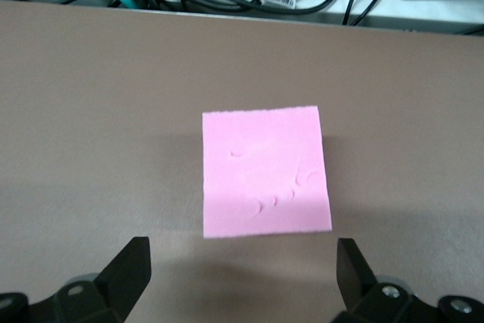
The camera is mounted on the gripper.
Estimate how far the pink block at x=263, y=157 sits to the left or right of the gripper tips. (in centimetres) 1.0 cm to the right
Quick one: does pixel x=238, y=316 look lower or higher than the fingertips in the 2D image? lower
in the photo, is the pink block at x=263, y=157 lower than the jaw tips no
